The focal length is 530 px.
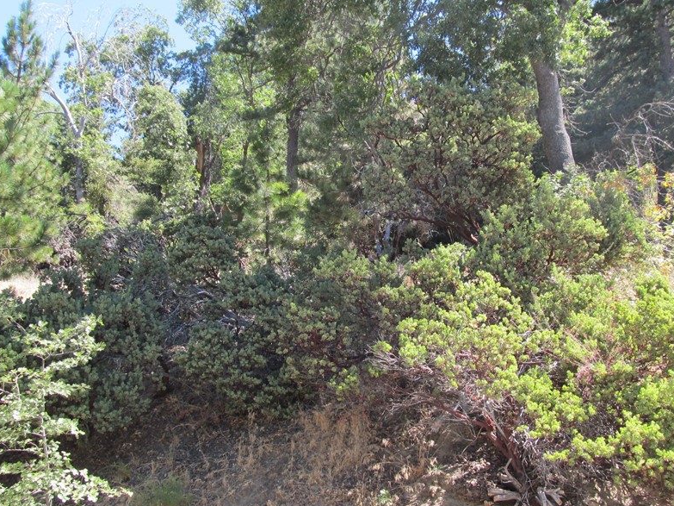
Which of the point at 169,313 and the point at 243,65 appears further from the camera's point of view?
the point at 243,65

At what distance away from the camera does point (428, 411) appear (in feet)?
15.8

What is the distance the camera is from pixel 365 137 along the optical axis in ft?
22.1

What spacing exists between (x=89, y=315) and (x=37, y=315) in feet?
2.44

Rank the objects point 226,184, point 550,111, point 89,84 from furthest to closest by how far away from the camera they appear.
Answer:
1. point 89,84
2. point 226,184
3. point 550,111

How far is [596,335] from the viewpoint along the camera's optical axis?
3.83 metres

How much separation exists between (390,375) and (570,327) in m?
1.52

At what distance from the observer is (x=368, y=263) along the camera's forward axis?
508cm

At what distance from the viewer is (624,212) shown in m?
5.35

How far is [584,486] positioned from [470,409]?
3.43 ft

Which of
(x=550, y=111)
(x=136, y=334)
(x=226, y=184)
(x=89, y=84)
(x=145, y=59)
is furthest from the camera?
(x=145, y=59)

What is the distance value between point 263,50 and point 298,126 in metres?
1.48

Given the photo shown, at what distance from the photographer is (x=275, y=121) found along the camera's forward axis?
12265 mm

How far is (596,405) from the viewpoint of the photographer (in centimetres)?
372

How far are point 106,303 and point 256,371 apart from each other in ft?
5.59

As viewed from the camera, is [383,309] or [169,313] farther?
[169,313]

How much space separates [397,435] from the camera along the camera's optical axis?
5.30m

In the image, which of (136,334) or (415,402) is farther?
(136,334)

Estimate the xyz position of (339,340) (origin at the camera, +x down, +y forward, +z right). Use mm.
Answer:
(822, 5059, 26)

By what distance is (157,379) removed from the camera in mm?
5688

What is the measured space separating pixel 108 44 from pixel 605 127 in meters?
18.9

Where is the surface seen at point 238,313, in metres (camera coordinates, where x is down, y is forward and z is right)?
(0.65, 5.78, -1.05)

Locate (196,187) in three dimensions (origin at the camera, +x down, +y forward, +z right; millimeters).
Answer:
(-2086, 17084, -4462)
